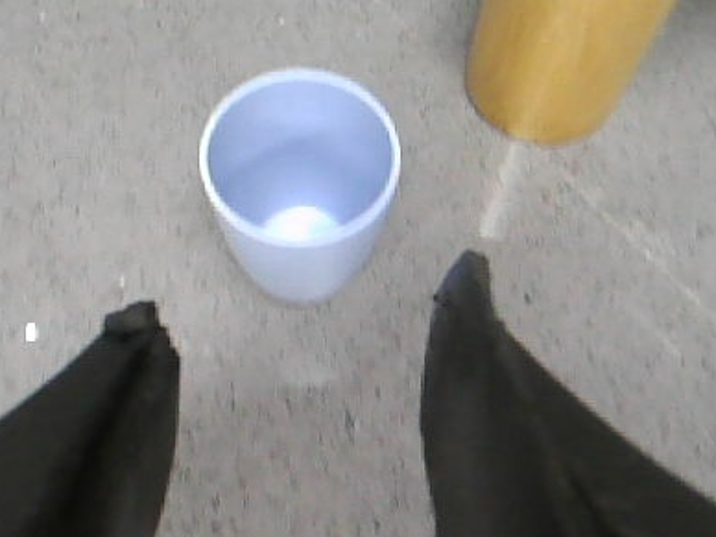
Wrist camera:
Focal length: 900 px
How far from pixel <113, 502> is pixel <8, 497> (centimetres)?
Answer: About 2.1 cm.
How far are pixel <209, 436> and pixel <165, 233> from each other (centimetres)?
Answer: The distance is about 10.2 cm.
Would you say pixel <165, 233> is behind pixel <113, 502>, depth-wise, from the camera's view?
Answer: Yes
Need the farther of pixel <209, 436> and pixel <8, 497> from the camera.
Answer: Pixel <209, 436> is more distant.
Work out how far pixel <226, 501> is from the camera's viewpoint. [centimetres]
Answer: 40.1 cm from the camera.
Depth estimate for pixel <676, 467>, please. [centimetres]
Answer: Depth: 41.5 cm.
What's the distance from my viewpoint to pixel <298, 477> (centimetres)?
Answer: That's 40.6 cm.
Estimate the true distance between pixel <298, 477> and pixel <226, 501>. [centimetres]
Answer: Around 3.2 cm.
